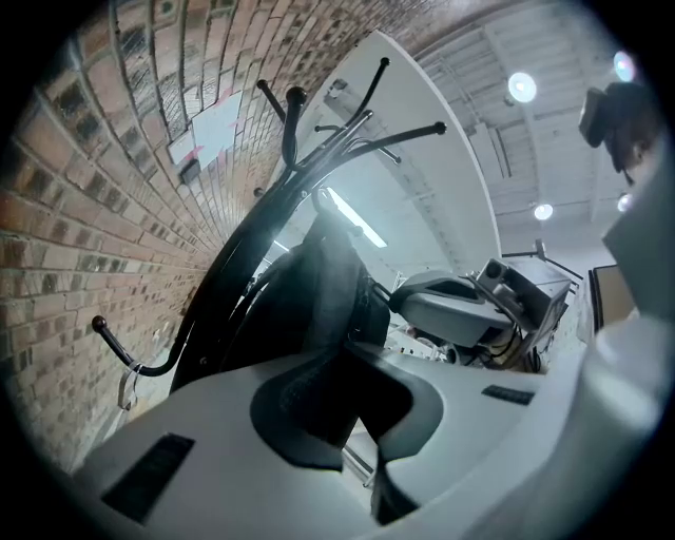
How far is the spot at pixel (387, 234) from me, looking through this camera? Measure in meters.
2.55 m.
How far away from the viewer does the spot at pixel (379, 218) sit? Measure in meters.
2.31 m.
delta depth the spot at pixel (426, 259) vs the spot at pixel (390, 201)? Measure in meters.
0.71 m.
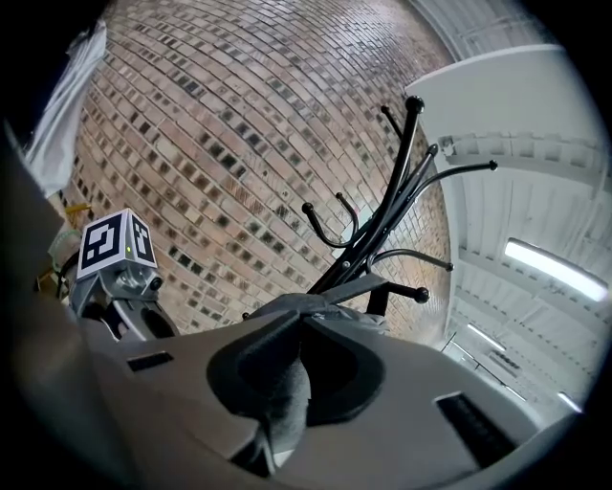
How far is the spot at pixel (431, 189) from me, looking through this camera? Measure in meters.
0.84 m.
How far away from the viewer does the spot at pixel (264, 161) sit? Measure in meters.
0.49 m.
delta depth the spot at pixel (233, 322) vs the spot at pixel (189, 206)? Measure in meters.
0.20 m.
